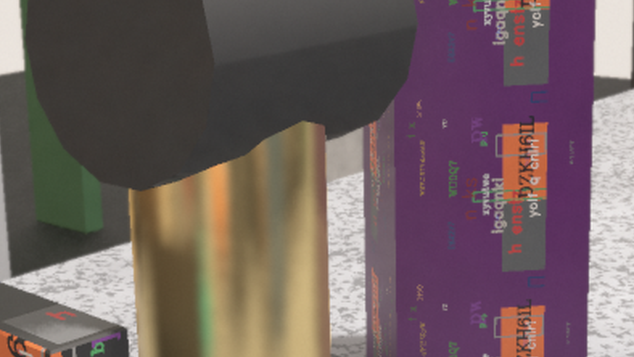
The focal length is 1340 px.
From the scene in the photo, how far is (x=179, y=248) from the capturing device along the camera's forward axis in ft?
1.32

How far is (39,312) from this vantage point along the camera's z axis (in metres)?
0.39

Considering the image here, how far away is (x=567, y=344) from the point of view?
495 millimetres

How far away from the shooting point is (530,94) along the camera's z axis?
1.546 ft

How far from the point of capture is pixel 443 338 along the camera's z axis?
489 millimetres

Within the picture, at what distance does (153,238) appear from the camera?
0.41 metres

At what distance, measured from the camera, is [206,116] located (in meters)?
0.36
